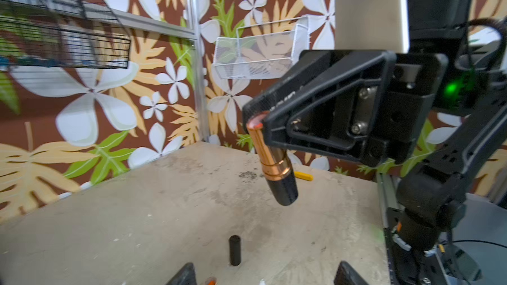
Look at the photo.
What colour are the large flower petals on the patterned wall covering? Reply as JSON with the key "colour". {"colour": "white"}
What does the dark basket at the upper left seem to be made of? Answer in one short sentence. It seems to be made of metal wire.
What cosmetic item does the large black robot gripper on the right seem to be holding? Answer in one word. Lipstick
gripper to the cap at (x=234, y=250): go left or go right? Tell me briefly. Left!
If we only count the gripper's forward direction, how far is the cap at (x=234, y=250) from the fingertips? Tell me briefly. Around 6.1 inches to go.
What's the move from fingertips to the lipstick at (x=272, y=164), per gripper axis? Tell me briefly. I'd say 0.1 inches to the right, 1.4 inches up and 1.7 inches forward.
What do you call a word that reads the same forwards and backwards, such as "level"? A palindrome
